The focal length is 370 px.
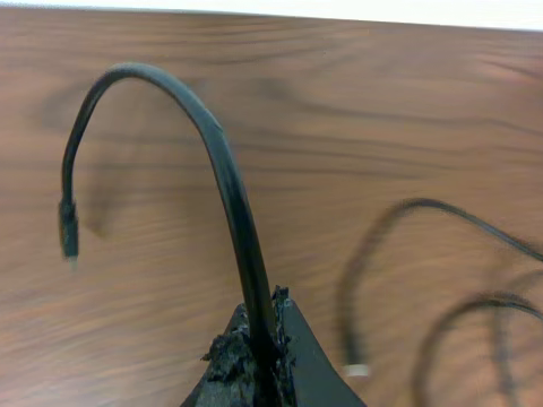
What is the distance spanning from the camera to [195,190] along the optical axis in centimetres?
26.4

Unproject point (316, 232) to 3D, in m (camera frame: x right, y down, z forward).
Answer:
(0.034, 0.022, 0.283)

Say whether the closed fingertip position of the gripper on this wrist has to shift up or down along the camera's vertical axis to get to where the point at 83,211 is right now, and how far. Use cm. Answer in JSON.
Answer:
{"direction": "up", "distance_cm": 2.9}

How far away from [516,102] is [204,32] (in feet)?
1.06

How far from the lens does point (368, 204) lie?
0.30m

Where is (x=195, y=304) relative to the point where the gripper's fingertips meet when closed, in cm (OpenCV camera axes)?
(-4.7, 3.3, 14.9)

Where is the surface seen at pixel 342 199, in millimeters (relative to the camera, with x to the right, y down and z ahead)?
(56, -3, 297)

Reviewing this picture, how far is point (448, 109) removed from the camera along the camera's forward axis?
14.07 inches

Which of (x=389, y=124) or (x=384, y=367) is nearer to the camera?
(x=384, y=367)

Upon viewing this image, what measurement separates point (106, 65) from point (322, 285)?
0.23 m

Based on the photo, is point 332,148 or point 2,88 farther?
point 332,148

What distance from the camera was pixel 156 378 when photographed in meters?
0.23

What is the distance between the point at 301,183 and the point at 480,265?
172 millimetres

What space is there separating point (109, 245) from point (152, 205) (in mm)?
39

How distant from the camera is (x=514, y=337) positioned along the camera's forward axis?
1.015ft

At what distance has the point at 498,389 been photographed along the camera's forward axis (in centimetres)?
29.2

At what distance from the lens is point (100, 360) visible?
21.9 centimetres

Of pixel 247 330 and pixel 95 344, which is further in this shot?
pixel 95 344

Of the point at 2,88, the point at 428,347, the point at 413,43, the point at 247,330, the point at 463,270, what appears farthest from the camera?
the point at 413,43

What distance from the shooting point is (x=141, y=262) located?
0.789ft

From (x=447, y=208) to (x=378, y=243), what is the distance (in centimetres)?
7.9

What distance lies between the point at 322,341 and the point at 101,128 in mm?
219

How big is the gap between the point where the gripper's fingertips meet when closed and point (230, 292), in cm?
16.2

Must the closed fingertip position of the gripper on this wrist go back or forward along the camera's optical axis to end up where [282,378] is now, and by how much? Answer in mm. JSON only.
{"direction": "back", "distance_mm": 17}

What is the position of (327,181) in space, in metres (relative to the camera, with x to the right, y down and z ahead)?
(0.045, -0.018, 0.298)

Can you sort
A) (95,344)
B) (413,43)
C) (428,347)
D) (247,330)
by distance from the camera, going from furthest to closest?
1. (413,43)
2. (428,347)
3. (95,344)
4. (247,330)

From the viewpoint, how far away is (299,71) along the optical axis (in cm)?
31.8
